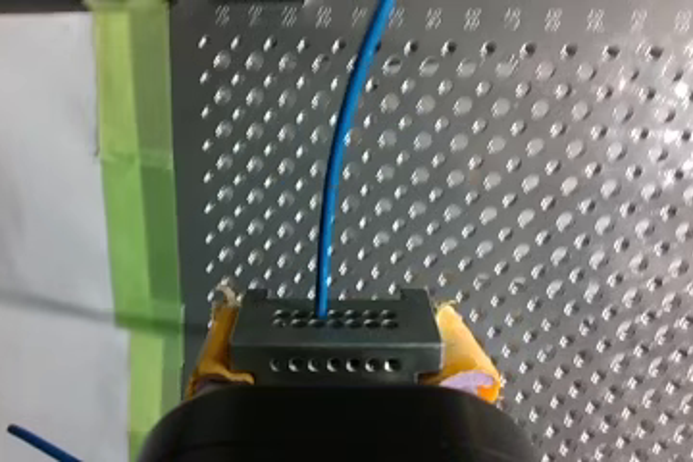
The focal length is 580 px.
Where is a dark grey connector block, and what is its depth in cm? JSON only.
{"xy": [335, 349], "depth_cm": 11.6}
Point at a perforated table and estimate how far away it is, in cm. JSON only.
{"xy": [539, 193], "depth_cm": 31.7}
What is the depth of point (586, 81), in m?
0.30
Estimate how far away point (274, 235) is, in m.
0.36
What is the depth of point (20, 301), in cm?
42.4
